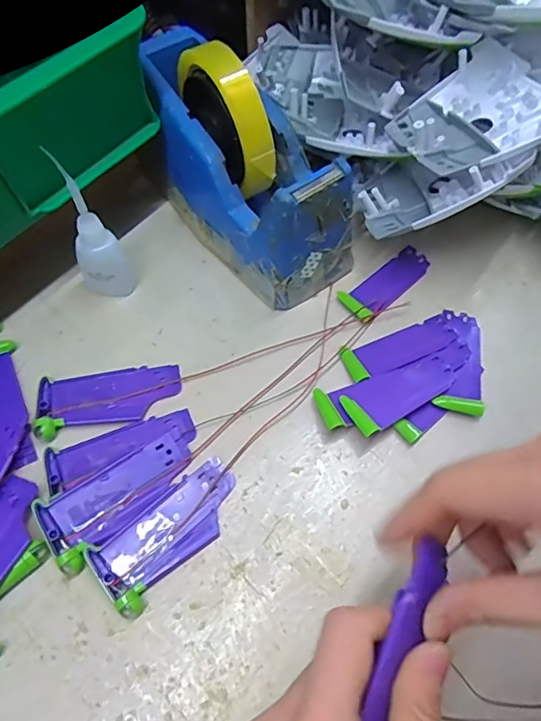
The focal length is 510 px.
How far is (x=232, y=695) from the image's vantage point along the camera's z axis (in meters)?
0.256

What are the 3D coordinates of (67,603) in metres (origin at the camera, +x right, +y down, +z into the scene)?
(-0.109, 0.130, 0.276)

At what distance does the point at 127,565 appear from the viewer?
278 millimetres

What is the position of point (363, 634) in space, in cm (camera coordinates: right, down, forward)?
(3.3, 9.7, 18.1)

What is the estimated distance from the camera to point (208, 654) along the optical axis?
265 mm

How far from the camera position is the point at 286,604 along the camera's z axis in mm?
278

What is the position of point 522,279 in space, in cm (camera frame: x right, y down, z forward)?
(18.8, -6.0, 38.5)

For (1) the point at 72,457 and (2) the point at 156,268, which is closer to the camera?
(1) the point at 72,457

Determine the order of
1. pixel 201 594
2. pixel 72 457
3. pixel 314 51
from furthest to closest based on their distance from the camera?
1. pixel 314 51
2. pixel 72 457
3. pixel 201 594

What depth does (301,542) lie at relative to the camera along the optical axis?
293mm

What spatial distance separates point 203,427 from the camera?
32.3 centimetres

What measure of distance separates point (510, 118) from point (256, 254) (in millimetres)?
193

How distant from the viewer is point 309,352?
347 millimetres

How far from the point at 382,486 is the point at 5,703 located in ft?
0.741

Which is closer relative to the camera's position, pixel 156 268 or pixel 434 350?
pixel 434 350

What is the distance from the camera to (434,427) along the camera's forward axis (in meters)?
0.324

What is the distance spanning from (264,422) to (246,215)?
14.1 cm

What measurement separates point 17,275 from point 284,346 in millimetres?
204

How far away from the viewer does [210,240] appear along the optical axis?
0.388m

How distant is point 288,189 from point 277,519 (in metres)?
0.193

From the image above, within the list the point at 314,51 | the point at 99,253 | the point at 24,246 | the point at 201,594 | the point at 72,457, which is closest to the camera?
the point at 201,594

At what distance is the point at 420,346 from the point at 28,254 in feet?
0.955
